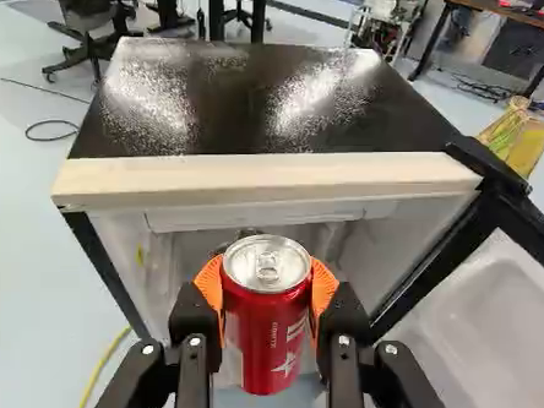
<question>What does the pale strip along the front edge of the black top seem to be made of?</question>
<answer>Wood</answer>
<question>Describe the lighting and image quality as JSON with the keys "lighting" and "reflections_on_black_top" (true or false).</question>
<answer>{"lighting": "bright", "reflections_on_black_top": true}</answer>
<question>Need depth of the surface at column 413, row 407 from the camera. Tell me briefly.</question>
<answer>That's 9.5 centimetres.</answer>
<question>How far from the red can located at column 266, row 343 is the surface at column 337, row 392? Tell me briefly.</question>
<answer>Somewhere around 8.3 centimetres.</answer>
<question>Need the farther of the surface at column 200, row 79 and the red can located at column 266, row 343 from the camera. Tell me briefly.</question>
<answer>The surface at column 200, row 79, I'd say.</answer>
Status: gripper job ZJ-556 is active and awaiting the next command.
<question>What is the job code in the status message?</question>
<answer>ZJ-556</answer>
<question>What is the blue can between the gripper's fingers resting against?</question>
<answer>The can is red, not blue.</answer>
<question>what depth is the fridge located at column 268, row 177 at
Tell me briefly.</question>
<answer>Depth: 28.8 centimetres.</answer>
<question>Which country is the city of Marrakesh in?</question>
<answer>Morocco</answer>
